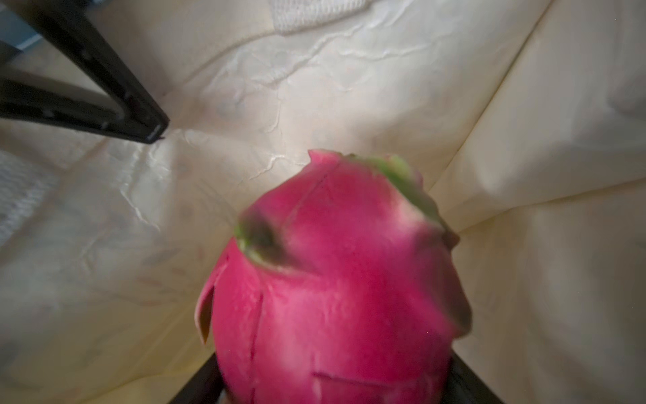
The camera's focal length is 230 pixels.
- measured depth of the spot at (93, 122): 9 centimetres
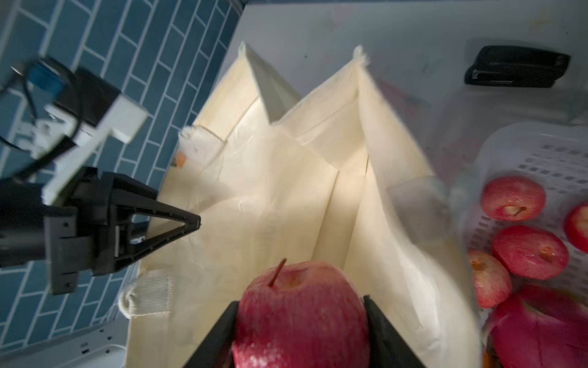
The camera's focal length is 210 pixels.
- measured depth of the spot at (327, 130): 17 centimetres
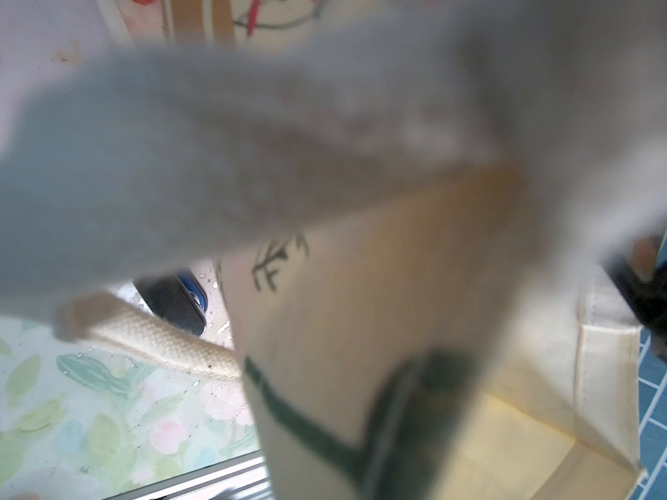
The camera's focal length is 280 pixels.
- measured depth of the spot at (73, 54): 20 centimetres
